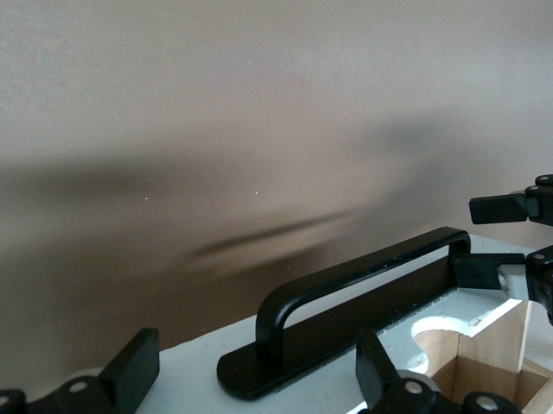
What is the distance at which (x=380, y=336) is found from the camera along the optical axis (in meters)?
0.167

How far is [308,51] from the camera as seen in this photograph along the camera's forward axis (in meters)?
0.308

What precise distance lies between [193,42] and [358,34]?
17.8 cm

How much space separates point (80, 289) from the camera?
243 millimetres

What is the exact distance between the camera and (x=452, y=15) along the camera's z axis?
417 millimetres

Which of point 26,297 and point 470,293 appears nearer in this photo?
point 470,293

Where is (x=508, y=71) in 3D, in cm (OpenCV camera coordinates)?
(36.5, -22.3, 52.9)

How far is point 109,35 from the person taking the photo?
0.714ft

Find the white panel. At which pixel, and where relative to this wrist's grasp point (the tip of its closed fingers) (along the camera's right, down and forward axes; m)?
(190, 379), offset (-0.029, 0.013, -0.016)

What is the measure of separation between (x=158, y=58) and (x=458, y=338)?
36.0cm

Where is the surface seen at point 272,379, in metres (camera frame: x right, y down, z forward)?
(-0.003, 0.072, 0.142)

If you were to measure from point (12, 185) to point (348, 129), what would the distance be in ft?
0.963

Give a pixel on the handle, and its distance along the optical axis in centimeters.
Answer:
[346, 285], 16.8 centimeters

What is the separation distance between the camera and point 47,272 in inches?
8.98

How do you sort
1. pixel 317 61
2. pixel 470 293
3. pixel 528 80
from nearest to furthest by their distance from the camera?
pixel 470 293, pixel 317 61, pixel 528 80

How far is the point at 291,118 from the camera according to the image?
314 millimetres

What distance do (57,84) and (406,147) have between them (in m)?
0.368

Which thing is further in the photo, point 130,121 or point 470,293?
point 130,121

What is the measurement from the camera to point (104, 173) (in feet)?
0.770
